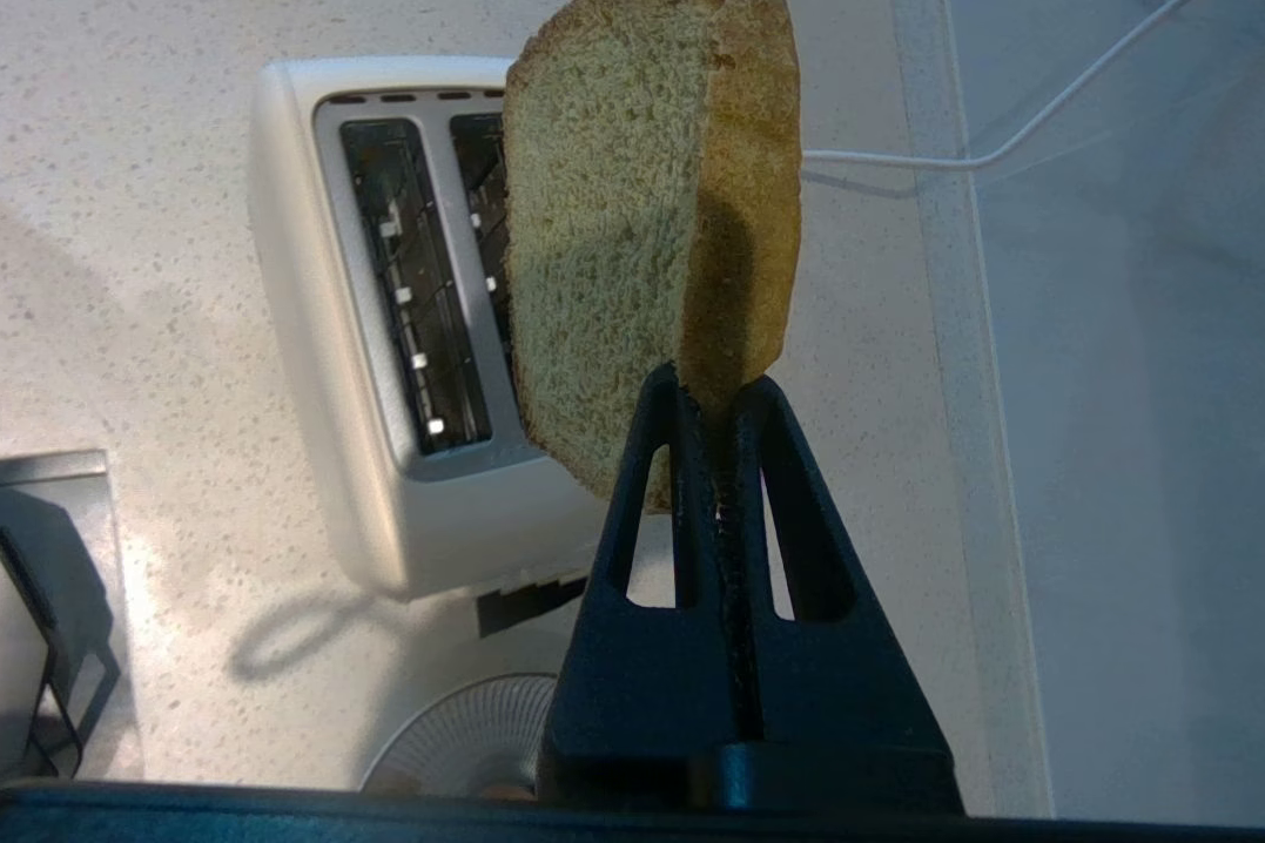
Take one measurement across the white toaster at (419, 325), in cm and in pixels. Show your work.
Actual size ≈ 20.9 cm
Endpoints: (361, 57), (477, 593)
Size in pixels = √((477 - 361)² + (593 - 57)²) = 548 px
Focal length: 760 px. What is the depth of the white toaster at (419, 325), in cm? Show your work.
Depth = focal length × actual size / size in pixels = 760 × 20.9 / 548 = 29.0 cm
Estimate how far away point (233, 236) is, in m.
0.407
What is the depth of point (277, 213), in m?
0.286
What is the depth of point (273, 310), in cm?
37.7
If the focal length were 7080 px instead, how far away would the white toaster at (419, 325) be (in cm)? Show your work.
Depth = focal length × actual size / size in pixels = 7080 × 20.9 / 548 = 270.0 cm
